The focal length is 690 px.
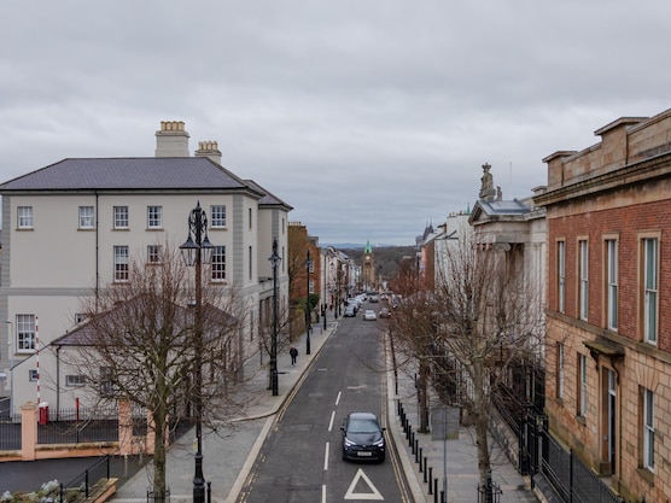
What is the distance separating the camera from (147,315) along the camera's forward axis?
67.9ft

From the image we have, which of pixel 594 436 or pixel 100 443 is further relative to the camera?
pixel 100 443

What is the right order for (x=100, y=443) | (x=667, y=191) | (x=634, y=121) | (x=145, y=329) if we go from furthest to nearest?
(x=100, y=443), (x=145, y=329), (x=634, y=121), (x=667, y=191)

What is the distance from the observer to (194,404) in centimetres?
1952

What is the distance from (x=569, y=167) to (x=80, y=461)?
19083 mm

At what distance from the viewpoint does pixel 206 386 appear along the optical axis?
66.2 ft

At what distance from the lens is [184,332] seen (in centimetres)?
2061

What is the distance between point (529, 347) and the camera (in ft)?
79.0

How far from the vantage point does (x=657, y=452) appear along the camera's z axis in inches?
581

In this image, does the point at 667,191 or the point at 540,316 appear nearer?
the point at 667,191

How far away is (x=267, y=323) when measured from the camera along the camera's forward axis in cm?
4356

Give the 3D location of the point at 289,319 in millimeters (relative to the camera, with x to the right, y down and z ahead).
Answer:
(-3054, 4448, 45661)

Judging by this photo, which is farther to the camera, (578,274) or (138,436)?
(138,436)

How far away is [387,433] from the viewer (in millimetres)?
28417

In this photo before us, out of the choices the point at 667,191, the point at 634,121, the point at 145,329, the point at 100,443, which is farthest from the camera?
the point at 100,443

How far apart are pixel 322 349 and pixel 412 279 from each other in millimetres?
20688

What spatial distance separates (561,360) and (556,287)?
2.45 metres

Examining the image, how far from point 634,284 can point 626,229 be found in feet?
4.55

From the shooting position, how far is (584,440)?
19.8 metres

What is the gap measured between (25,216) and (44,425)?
13.2 m

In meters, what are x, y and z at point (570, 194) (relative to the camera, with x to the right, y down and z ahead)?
(7.08, -1.71, 20.76)

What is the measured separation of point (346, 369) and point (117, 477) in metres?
24.1

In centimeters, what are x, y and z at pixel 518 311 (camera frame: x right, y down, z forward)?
(597, 197, 2251)
